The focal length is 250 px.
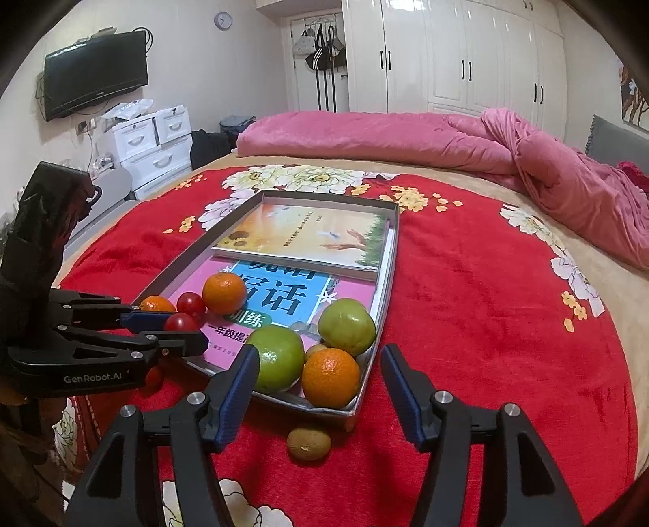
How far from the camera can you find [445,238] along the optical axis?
0.291 metres

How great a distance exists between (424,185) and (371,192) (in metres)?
0.111

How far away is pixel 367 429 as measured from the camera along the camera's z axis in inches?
5.49

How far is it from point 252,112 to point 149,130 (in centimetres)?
161.3

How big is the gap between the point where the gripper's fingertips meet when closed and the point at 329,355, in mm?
13

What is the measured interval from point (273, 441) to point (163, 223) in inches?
15.96

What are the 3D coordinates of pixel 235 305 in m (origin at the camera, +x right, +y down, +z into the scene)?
(-0.077, 0.020, 0.210)

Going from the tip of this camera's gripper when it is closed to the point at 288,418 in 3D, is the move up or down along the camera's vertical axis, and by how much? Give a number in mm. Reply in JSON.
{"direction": "down", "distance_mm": 55}

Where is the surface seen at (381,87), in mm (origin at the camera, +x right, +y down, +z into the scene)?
(590, -1954, 1856)

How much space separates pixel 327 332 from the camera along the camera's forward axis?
168 mm

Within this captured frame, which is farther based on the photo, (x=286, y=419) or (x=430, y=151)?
(x=430, y=151)

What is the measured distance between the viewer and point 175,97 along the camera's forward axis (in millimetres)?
1287

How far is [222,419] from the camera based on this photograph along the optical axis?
2.55 inches

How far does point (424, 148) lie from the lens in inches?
22.30

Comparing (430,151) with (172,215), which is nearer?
(172,215)

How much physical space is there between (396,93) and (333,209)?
2428mm

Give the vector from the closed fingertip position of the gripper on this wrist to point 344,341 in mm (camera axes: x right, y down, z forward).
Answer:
(13, 2, 32)

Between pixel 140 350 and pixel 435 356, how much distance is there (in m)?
0.204

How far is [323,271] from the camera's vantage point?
0.261 m

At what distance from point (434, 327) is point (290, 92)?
11.991ft

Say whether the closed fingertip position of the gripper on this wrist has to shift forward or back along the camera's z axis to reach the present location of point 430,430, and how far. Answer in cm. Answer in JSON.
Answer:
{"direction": "back", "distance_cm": 6.8}

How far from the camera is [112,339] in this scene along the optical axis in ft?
0.326

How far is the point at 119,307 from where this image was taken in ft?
0.477

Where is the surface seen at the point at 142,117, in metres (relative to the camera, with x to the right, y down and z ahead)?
(-1.012, -0.936, 0.887)

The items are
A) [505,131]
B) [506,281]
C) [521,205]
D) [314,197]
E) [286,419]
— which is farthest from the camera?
[505,131]

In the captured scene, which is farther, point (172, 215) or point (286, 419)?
point (172, 215)

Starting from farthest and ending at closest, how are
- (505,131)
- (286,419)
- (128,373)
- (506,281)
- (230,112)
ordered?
(230,112)
(505,131)
(506,281)
(286,419)
(128,373)
